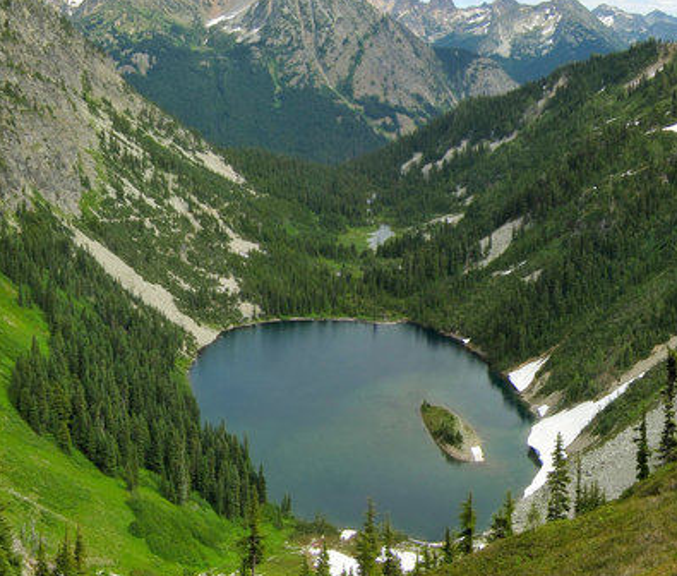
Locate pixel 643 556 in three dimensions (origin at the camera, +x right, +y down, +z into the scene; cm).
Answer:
(1316, 1156, 3018)

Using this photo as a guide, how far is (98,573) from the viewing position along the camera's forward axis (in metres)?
69.1

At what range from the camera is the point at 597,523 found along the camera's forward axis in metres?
41.4

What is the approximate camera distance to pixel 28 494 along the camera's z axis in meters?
78.1

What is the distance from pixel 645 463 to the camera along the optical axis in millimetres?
73132

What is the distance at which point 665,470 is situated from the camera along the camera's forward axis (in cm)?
4871

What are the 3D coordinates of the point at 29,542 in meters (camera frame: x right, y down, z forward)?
(-27.42, 22.77, 64.85)

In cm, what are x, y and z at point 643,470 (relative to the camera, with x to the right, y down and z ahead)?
(3164, 1892, 7270)

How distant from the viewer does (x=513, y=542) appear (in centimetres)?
4481

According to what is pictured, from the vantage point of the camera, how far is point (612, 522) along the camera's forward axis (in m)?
40.1

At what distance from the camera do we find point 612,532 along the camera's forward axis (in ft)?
122

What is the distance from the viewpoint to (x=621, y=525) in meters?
38.2
